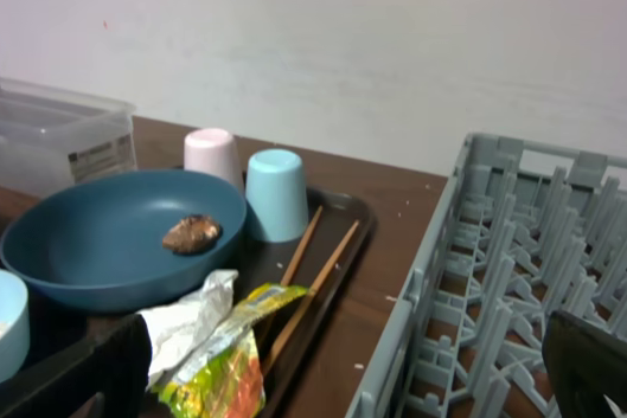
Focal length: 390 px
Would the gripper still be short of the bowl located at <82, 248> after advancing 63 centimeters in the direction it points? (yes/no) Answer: no
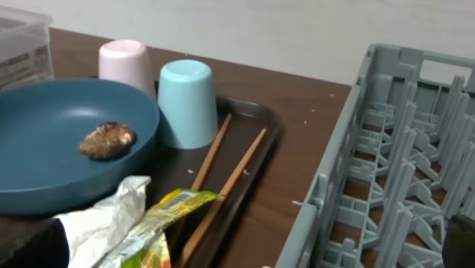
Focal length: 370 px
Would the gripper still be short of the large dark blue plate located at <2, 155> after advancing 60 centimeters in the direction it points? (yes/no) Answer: no
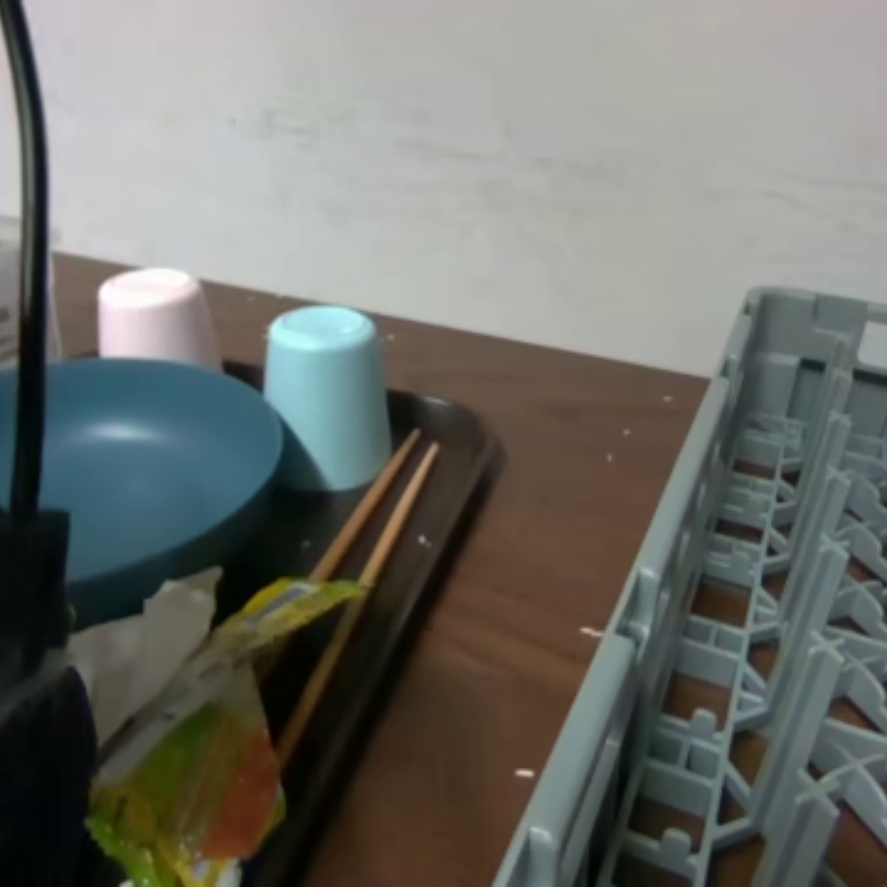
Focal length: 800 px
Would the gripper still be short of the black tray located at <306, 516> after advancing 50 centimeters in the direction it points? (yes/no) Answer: no
